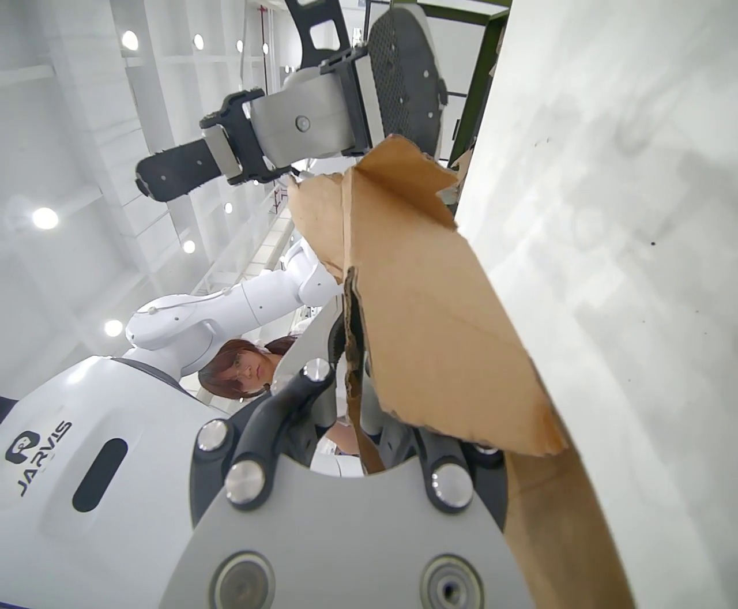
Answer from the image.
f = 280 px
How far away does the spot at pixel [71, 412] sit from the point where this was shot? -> Approximately 27.2 centimetres.
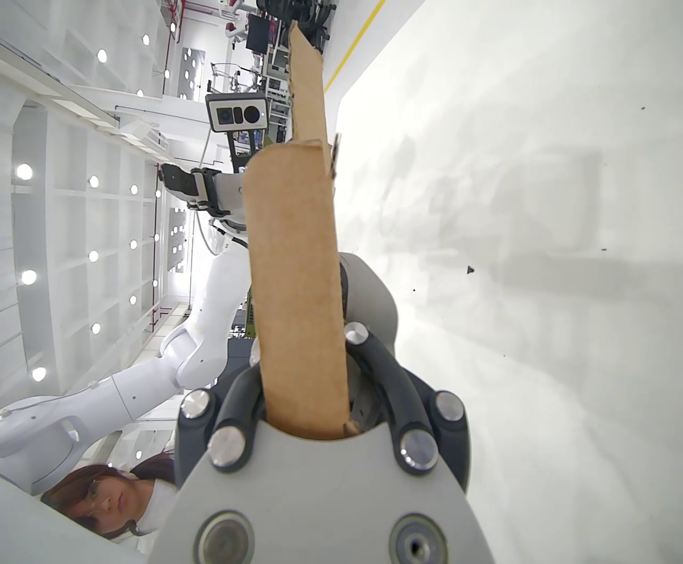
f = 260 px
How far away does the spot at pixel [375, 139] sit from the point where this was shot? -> Approximately 43.2 centimetres.
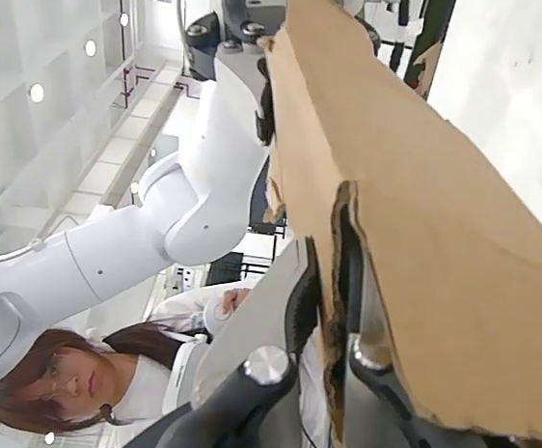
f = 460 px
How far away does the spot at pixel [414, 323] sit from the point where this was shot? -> Approximately 7.7 centimetres.
